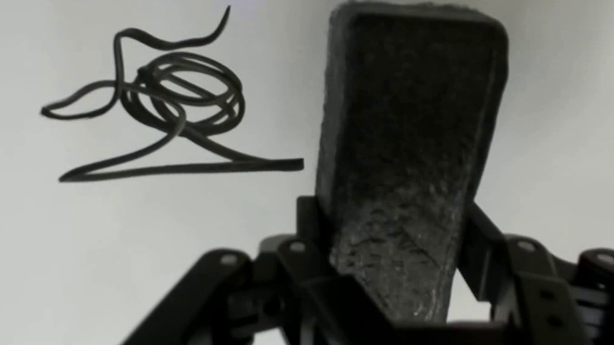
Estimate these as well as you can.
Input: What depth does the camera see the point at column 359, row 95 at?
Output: That's 12.5 centimeters.
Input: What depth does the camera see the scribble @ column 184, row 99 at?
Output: That's 20.2 centimeters.
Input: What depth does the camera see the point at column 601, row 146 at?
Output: That's 21.2 centimeters.
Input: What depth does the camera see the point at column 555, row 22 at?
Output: That's 20.0 centimeters.
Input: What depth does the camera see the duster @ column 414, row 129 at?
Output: That's 12.9 centimeters.
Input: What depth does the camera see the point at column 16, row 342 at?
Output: That's 20.8 centimeters.
